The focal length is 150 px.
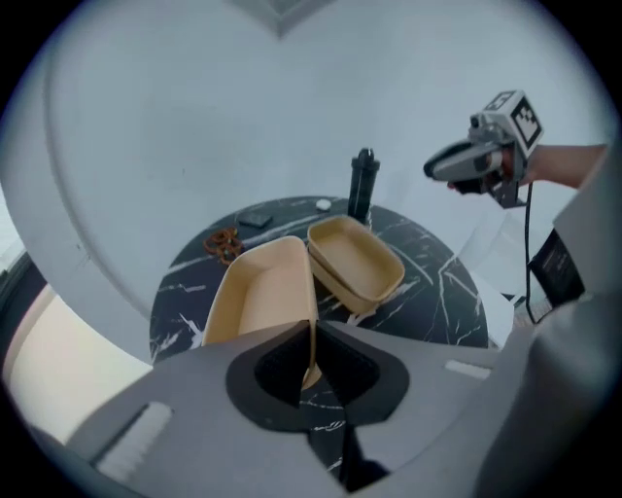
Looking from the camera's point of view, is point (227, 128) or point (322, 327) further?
point (227, 128)

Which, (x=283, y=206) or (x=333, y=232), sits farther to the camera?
(x=283, y=206)

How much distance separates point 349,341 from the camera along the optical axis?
0.07 metres

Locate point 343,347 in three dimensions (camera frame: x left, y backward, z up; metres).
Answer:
(-0.018, -0.072, -0.056)

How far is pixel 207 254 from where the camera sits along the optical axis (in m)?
0.34

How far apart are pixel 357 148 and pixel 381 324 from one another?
2.595 feet

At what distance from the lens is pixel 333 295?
0.25 metres

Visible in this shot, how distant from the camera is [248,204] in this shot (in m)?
0.60

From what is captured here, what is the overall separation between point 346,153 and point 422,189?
18.07 inches

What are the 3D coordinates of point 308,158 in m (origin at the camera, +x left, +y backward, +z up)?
(0.014, -0.743, 0.506)

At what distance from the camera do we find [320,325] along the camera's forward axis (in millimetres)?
97

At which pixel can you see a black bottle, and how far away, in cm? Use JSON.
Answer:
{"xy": [362, 184], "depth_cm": 41.8}

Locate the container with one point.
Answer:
[260,292]

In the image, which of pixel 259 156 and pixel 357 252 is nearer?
pixel 357 252

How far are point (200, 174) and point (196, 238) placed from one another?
0.665ft

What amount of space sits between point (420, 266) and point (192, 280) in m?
0.52

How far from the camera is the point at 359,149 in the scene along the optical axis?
25.74 inches

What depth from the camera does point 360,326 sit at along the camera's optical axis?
0.671ft

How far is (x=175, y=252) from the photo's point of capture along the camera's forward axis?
337 mm
